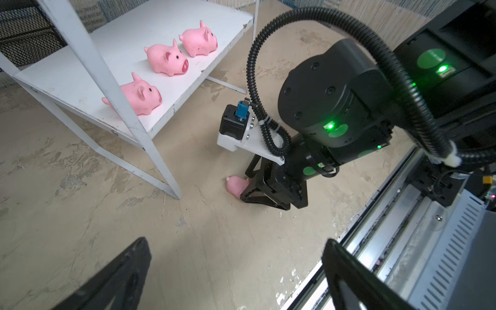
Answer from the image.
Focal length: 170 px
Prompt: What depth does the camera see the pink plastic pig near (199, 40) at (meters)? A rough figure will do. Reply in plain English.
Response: The pink plastic pig near (199, 40) appears at a camera distance of 0.22m.

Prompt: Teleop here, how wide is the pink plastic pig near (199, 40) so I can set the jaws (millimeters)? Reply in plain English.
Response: From the image, the width of the pink plastic pig near (199, 40) is estimated at 39mm.

